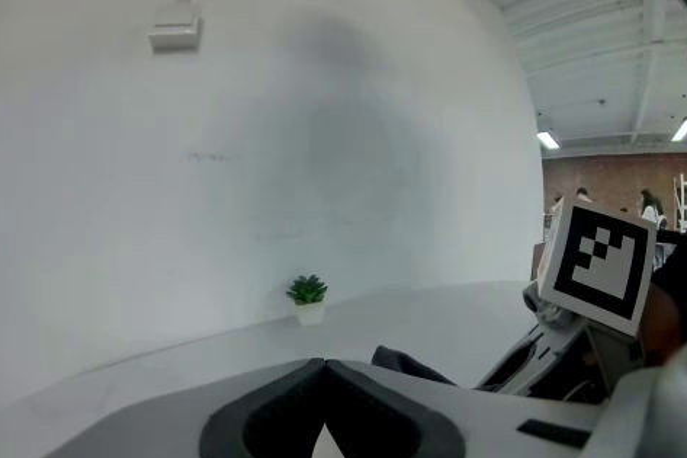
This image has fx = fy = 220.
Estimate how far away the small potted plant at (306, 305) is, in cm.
40.2
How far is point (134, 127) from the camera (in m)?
0.272
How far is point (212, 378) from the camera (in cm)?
25.9
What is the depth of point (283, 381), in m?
0.083
